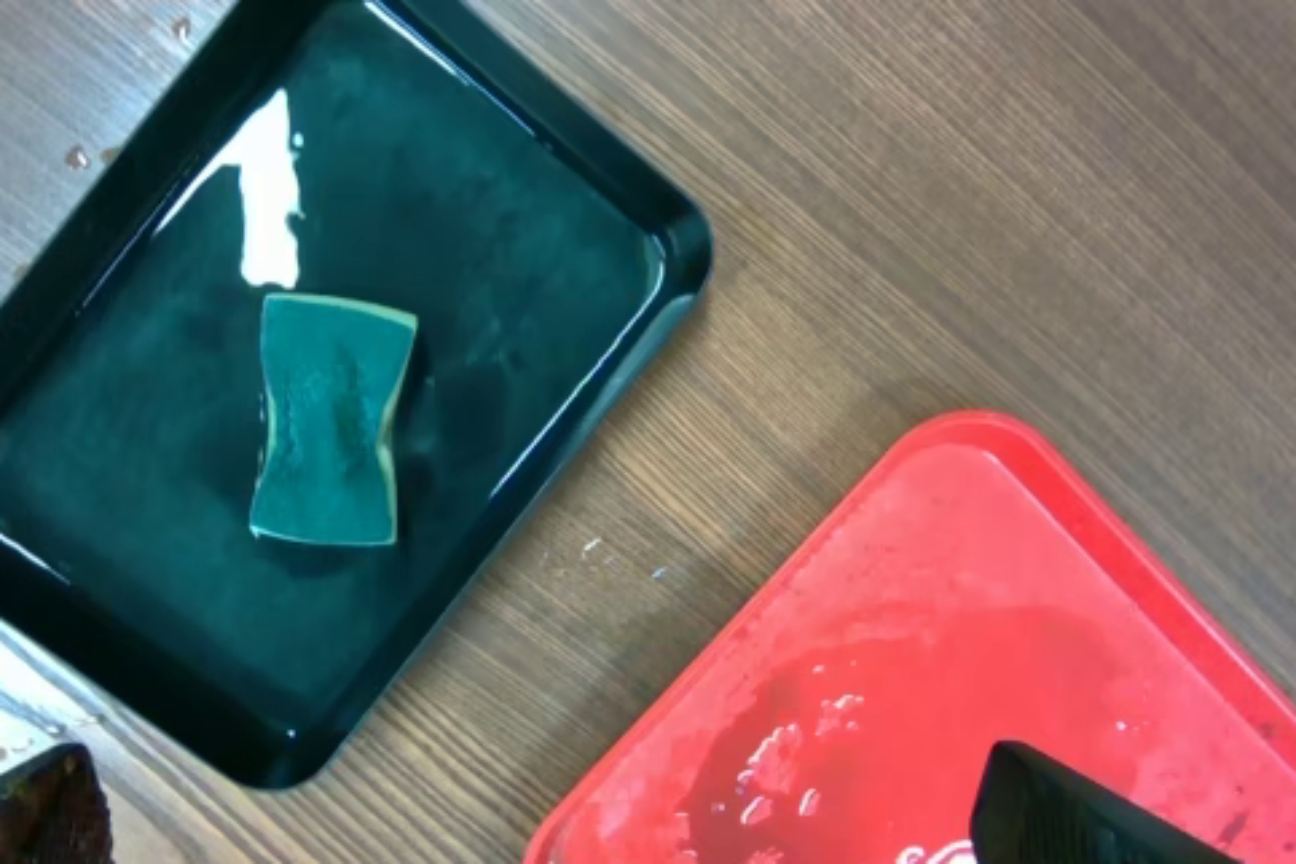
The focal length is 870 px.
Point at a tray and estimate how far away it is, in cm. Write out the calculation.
Position in the image: (360, 162)
Edge pixels: (66, 659), (533, 68)
Apparent span = √((533 − 66)² + (659 − 68)²) = 753 px
True span ≈ 27.6 cm
Depth = focal length × true span / apparent span = 870 × 27.6 / 753 = 31.9 cm
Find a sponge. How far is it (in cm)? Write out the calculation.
Position in the image: (336, 339)
Edge pixels: (318, 544), (341, 298)
Apparent span = √((341 − 318)² + (544 − 298)²) = 247 px
True span ≈ 9.0 cm
Depth = focal length × true span / apparent span = 870 × 9.0 / 247 = 31.7 cm
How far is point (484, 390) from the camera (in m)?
0.35
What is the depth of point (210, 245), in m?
0.33
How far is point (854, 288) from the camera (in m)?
0.36
